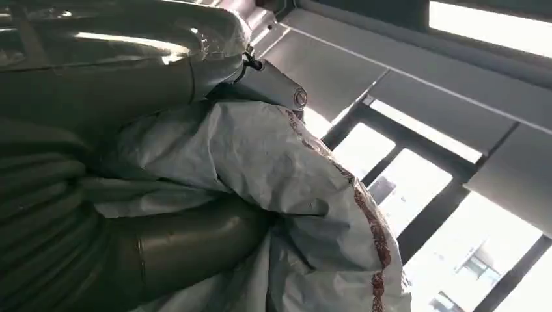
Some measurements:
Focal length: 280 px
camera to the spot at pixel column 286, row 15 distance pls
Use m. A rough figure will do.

Approx. 3.7 m

